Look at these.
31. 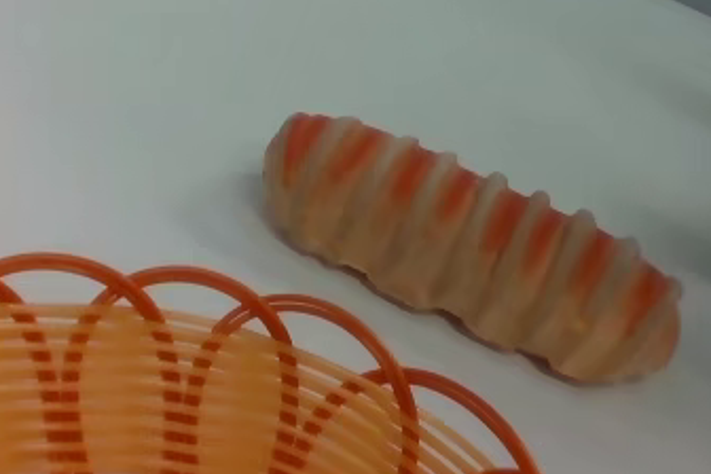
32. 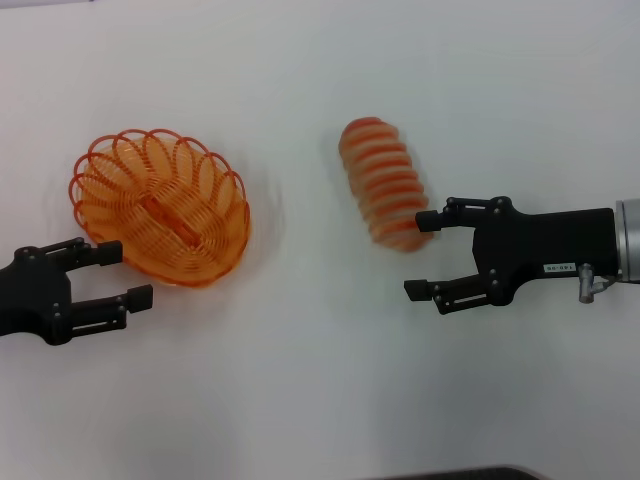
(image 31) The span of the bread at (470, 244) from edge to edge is 4.6 centimeters.
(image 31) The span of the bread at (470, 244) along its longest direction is 13.5 centimeters.
